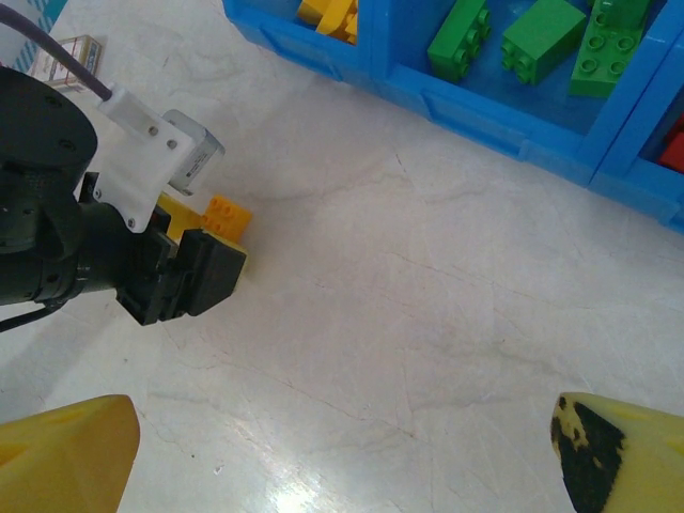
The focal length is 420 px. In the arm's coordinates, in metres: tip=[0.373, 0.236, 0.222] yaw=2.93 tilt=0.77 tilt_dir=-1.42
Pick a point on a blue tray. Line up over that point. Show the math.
Blue tray: pixel (481, 115)
Where the gripper would land: (442, 380)
Error right in the picture ≈ 0.040 m
Error up in the picture ≈ 0.156 m
Picture right, in the arm's axes = (cos(yaw), sin(yaw)) = (cos(2.93), sin(2.93)) = (-0.978, 0.210)
Picture up, in the arm's axes = (-sin(yaw), cos(yaw)) = (-0.210, -0.978)
Move = error right * picture right + error up * picture up = 0.040 * (-0.978, 0.210) + 0.156 * (-0.210, -0.978) = (-0.072, -0.144) m
Goal = tip + move = (0.373, 0.236) + (-0.072, -0.144) = (0.301, 0.092) m
Length of the move = sqrt((-0.072)^2 + (-0.144)^2) = 0.161 m
Already lined up (within 0.02 m)? 0.161 >= 0.02, so no
